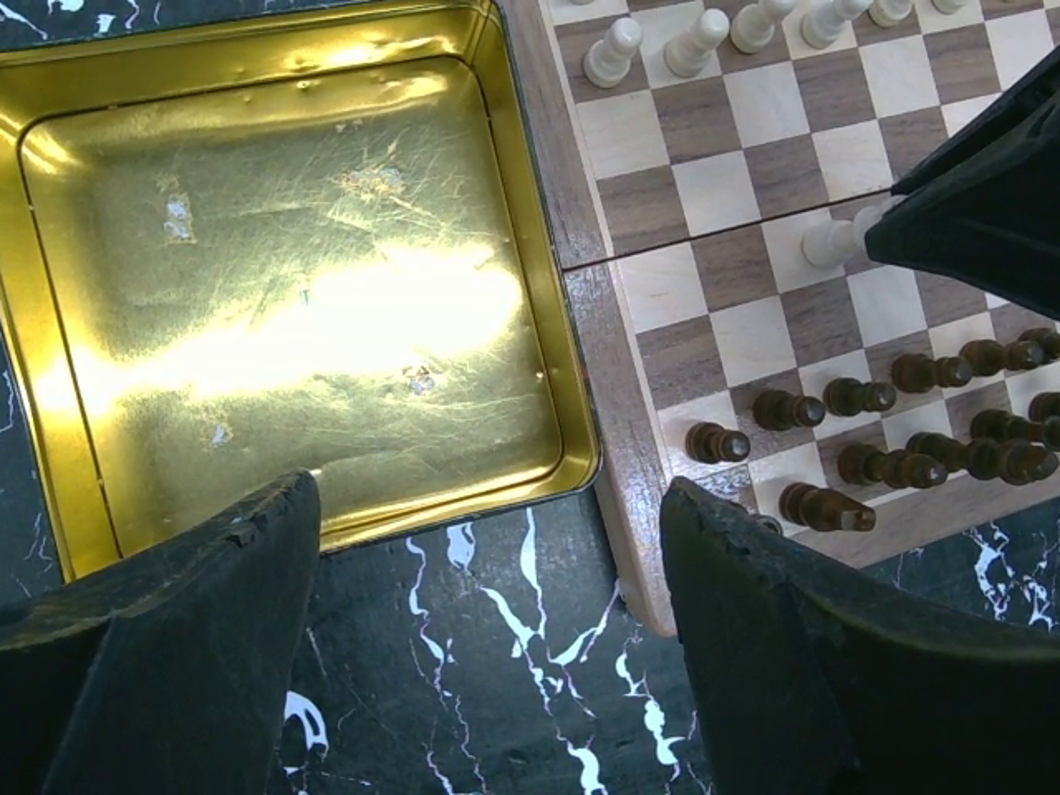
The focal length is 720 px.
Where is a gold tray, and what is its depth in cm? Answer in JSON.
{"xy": [255, 197], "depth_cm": 26.3}
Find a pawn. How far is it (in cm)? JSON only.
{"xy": [689, 48], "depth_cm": 25.8}
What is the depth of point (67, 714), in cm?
6.2
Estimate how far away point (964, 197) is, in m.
0.196
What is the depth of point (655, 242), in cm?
26.8
